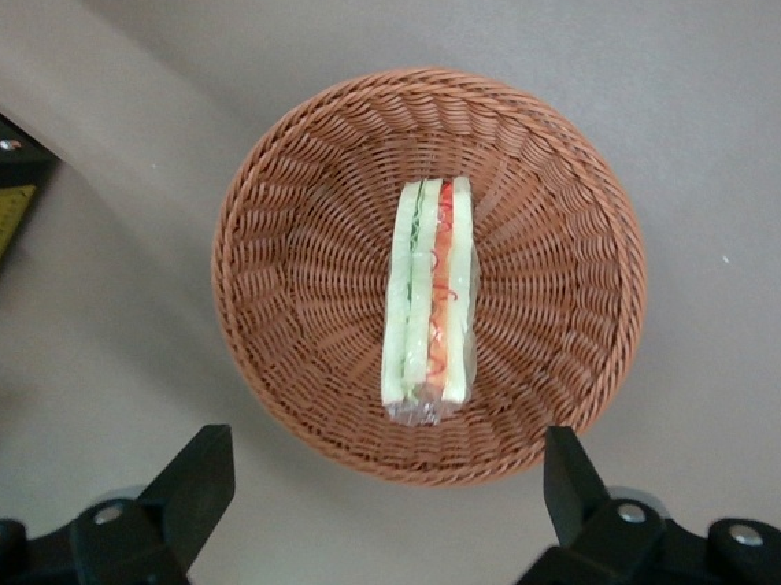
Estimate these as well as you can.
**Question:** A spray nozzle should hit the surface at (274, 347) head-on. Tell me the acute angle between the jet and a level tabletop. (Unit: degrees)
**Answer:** 31 degrees

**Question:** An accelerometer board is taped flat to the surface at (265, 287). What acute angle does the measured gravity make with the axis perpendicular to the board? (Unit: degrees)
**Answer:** 60 degrees

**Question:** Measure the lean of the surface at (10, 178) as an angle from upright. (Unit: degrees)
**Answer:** 0 degrees

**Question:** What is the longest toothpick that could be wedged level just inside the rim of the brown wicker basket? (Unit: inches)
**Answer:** 10.7 in

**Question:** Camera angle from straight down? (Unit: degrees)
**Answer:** 21 degrees

